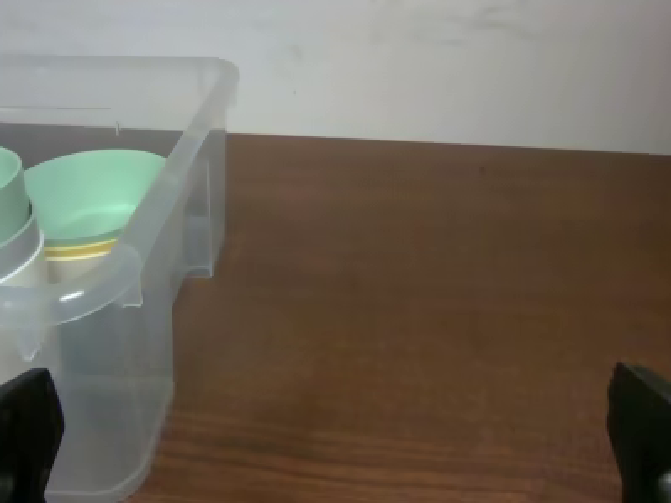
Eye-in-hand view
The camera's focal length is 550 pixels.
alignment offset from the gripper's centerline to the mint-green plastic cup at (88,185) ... 7.1 inches to the left; 3.6 inches down
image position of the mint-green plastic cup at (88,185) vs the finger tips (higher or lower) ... higher
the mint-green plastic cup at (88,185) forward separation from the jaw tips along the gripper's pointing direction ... 12.1 inches
